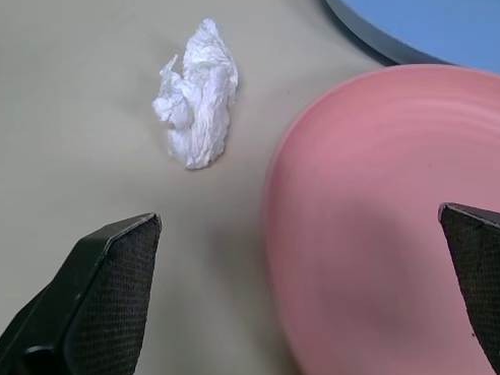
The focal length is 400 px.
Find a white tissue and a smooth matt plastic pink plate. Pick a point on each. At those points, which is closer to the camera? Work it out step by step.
White tissue: pixel (194, 101), depth ≈ 16.2 cm
Smooth matt plastic pink plate: pixel (399, 141), depth ≈ 19.5 cm
Comparison: 16.2 < 19.5
Closer: white tissue
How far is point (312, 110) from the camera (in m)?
0.167
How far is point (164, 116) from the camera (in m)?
0.157
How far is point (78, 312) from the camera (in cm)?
6.1
